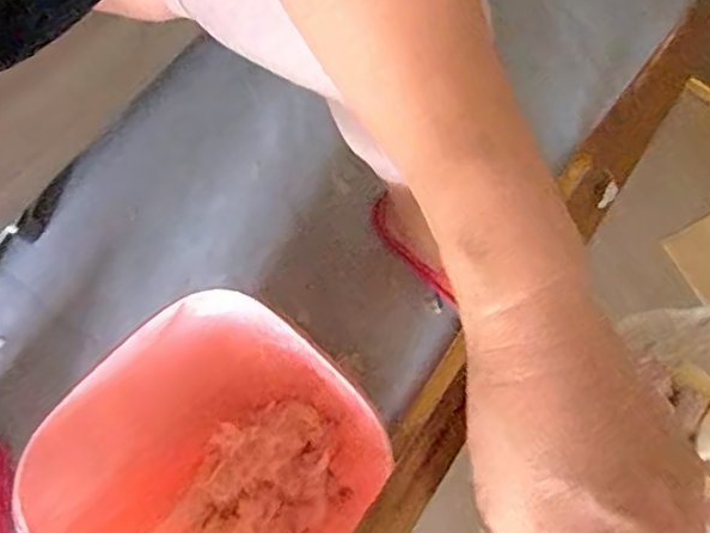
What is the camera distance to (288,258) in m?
0.795

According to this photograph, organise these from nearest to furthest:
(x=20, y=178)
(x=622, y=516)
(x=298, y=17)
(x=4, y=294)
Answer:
(x=622, y=516)
(x=298, y=17)
(x=20, y=178)
(x=4, y=294)

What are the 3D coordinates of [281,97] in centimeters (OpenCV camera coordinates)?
(-8.6, -20.2, 80.6)

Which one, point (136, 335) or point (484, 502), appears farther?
point (136, 335)

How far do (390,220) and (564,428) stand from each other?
0.543 m

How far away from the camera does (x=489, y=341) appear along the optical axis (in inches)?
9.53

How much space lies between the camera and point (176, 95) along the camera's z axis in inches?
31.45

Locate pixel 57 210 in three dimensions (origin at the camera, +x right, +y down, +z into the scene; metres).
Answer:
(-0.324, -0.066, 0.781)

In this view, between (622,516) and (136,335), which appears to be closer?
(622,516)

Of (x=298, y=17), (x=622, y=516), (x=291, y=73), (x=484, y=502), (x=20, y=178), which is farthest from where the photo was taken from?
(x=20, y=178)

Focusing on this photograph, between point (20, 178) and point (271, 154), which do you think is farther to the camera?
point (271, 154)

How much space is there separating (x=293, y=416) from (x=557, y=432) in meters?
0.441

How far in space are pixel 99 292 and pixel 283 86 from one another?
30.7 cm

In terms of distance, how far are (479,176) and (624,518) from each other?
119mm

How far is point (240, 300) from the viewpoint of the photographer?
49.5cm

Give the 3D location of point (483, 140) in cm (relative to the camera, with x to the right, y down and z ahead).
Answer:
(4.8, -4.8, 25.2)

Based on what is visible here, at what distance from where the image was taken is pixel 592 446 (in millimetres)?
229

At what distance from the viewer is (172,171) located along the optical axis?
798mm

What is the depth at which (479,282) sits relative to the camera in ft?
0.797

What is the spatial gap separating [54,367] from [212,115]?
0.318 metres

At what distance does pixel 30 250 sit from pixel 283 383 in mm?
328

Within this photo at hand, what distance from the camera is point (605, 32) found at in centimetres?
87.4

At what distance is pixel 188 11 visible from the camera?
0.402 meters
